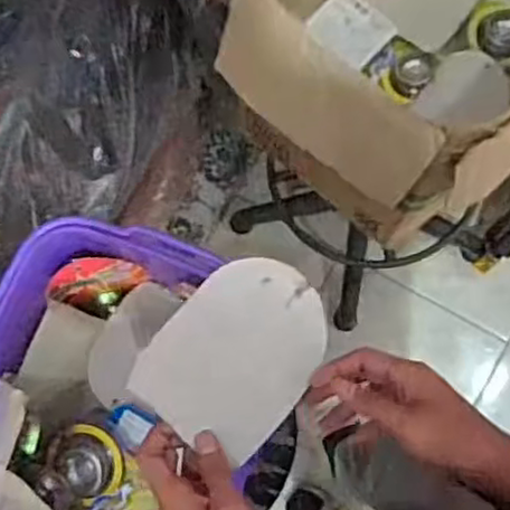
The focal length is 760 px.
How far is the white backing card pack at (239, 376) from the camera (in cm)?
61.7
